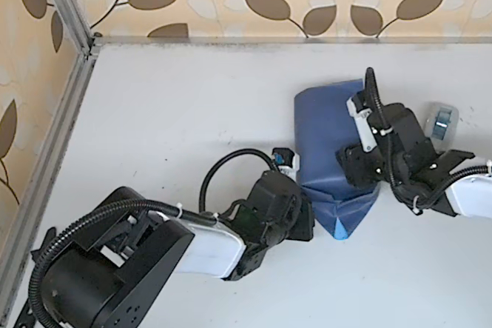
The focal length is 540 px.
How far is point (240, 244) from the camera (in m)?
0.682
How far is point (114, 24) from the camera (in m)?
1.240
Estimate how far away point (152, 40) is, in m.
1.255
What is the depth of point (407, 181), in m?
0.718
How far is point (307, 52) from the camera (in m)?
1.224
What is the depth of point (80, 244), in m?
0.502
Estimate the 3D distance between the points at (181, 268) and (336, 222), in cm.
46.1
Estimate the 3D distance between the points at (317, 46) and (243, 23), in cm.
17.6
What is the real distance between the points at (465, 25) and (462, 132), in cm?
28.7
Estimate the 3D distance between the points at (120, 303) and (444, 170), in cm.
40.6
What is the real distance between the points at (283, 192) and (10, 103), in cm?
57.6
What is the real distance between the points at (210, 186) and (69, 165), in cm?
35.5
